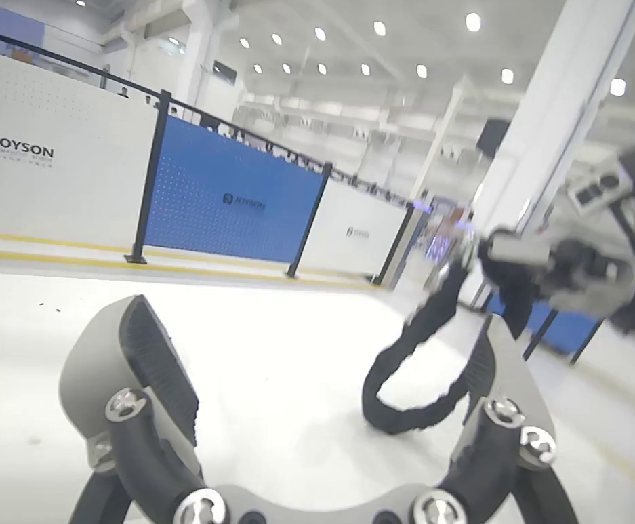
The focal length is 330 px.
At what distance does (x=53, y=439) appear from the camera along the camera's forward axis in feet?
0.639

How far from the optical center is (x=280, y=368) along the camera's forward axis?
40.8 centimetres

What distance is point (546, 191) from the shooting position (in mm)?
4149

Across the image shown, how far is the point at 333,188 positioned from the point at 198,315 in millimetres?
2904

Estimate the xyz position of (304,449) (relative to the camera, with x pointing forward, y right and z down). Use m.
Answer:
(0.291, -0.013, 0.178)

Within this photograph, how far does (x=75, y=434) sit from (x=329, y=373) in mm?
299

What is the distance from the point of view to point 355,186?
133.79 inches

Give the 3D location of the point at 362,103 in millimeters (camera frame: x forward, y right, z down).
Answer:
(6746, 907, -3155)

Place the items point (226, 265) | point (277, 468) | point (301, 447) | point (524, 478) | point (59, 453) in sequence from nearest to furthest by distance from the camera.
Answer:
point (524, 478) < point (59, 453) < point (277, 468) < point (301, 447) < point (226, 265)

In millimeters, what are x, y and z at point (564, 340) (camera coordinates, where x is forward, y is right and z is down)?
(3704, 2989, 929)

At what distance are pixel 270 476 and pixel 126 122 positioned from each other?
241.3cm

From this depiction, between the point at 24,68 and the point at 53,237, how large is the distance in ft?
3.160

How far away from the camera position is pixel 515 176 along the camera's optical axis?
428.2cm

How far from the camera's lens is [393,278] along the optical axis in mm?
4183

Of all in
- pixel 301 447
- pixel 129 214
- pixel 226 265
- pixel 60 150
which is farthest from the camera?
pixel 226 265

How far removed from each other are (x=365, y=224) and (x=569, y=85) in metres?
3.034

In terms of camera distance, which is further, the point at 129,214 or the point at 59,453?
the point at 129,214

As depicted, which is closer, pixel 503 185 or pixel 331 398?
pixel 331 398

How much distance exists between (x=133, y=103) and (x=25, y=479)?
2.410 meters

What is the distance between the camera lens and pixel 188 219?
2.614 meters

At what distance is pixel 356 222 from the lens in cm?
359.4

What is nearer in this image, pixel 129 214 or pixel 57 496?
pixel 57 496

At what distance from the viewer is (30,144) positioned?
6.088 ft
